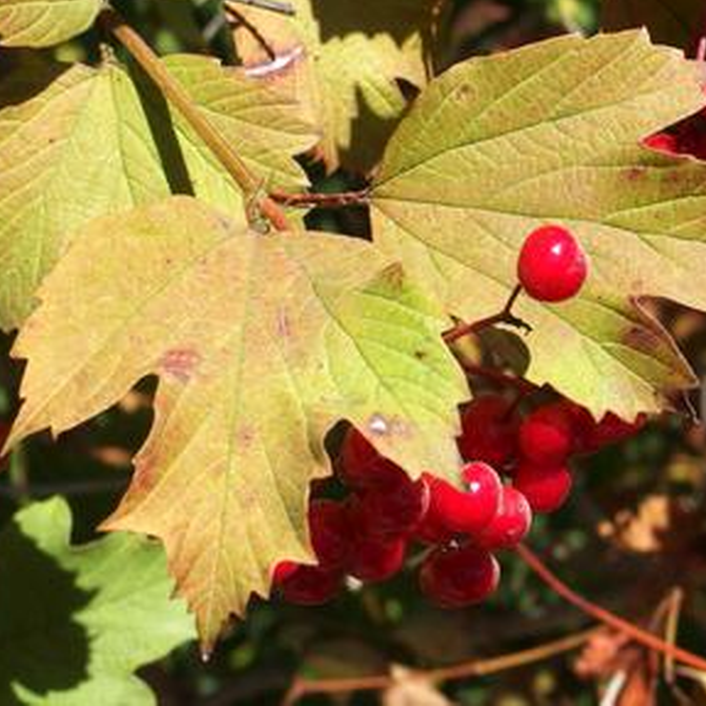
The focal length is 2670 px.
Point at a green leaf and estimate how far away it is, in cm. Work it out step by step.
Pixel: (236, 378)
Opposite edges: (30, 319), (452, 442)
Size in the image = sqrt((452 - 30)^2 + (442 - 319)^2) = 440 px
Physical size ≈ 5.0 cm
Depth = focal length * physical size / size in the image = 2670 * 5.0 / 440 = 30.3 cm
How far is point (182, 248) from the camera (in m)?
0.307
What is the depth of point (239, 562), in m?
0.299
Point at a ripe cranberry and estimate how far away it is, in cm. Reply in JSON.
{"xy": [459, 577], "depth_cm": 33.5}
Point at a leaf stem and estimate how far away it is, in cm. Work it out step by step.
Pixel: (194, 116)
Opposite edges: (104, 11), (288, 229)
Size in the image = sqrt((288 - 104)^2 + (229 - 11)^2) = 285 px
Physical size ≈ 3.5 cm
Depth = focal length * physical size / size in the image = 2670 * 3.5 / 285 = 32.8 cm
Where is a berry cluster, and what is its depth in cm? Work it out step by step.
Pixel: (484, 491)
Opposite edges: (327, 599), (587, 261)
Size in the image = sqrt((587 - 327)^2 + (599 - 261)^2) = 426 px
Physical size ≈ 5.2 cm
Depth = focal length * physical size / size in the image = 2670 * 5.2 / 426 = 32.6 cm
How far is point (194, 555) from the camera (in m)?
0.300
